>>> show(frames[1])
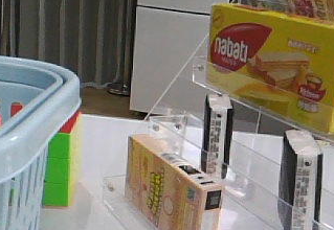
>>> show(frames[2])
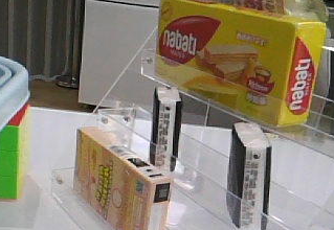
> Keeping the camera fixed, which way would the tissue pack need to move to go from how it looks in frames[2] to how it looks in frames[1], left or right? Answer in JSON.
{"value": "right"}
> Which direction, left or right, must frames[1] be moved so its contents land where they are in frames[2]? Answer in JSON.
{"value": "left"}
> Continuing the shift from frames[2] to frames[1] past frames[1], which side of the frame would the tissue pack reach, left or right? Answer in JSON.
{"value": "right"}
